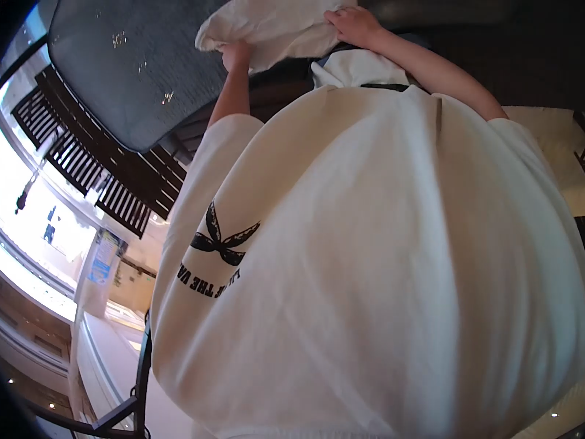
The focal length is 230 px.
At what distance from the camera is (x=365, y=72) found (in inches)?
10.15

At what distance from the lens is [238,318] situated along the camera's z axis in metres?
0.11

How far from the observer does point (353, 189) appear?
4.70 inches

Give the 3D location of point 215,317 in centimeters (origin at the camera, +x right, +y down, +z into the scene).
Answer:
(-4.5, 5.6, 11.6)

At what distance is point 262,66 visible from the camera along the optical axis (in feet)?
1.44

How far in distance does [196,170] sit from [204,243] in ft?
0.34

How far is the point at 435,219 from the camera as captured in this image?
0.10 m

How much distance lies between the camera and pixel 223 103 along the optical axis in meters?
0.30

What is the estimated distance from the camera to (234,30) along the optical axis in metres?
0.35

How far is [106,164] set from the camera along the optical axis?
1435mm

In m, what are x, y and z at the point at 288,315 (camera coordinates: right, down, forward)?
(-0.002, 0.048, 0.105)

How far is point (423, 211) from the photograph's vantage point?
10.0cm

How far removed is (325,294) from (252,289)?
1.56 inches

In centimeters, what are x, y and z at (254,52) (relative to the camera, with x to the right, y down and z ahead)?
(-9.7, -37.6, 40.2)
